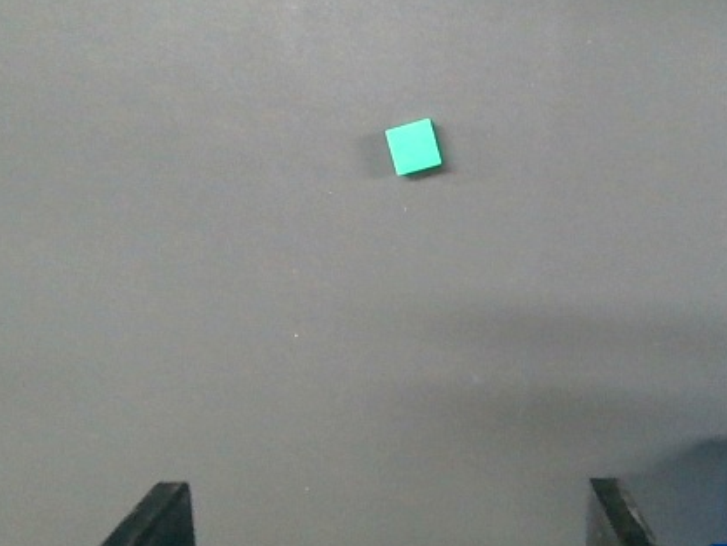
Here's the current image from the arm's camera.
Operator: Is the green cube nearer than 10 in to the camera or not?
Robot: No.
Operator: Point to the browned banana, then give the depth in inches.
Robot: I can't see the browned banana here.
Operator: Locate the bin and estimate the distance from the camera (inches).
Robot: I can't see the bin here.
